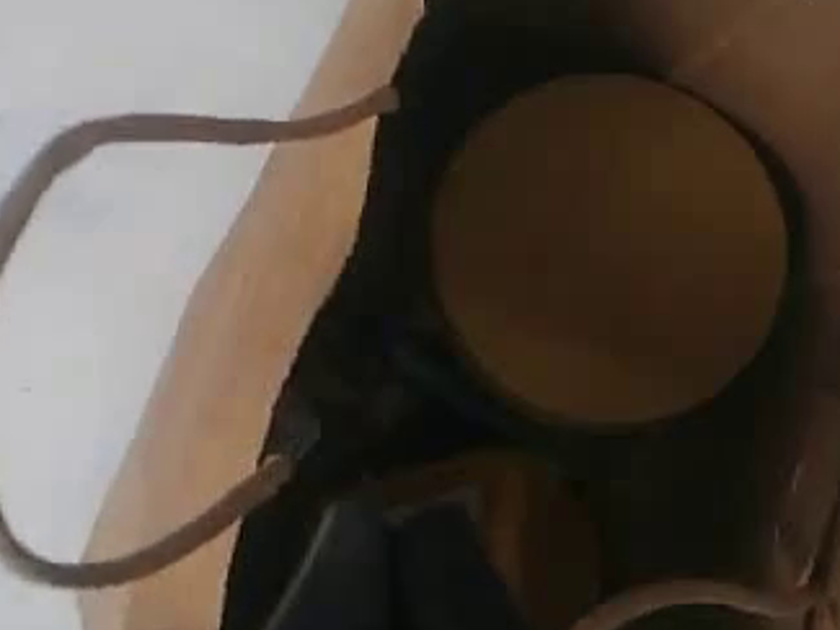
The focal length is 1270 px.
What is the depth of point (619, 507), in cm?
36.0
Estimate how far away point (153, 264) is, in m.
0.521
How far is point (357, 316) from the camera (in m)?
0.387
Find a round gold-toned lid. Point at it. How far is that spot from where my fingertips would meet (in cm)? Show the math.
Where the fingertips would meet: pixel (396, 596), depth ≈ 12.0 cm
Round gold-toned lid: pixel (608, 249), depth ≈ 32.9 cm
Forward = object depth - fingertip depth = 32.9 - 12.0 = 20.9 cm
Right of the fingertips ≈ 5.8 cm
Down from the fingertips ≈ -3.4 cm
Straight-line distance = √(forward² + right² + down²) = √(20.9² + 5.8² + (-3.4)²) = 22.0 cm
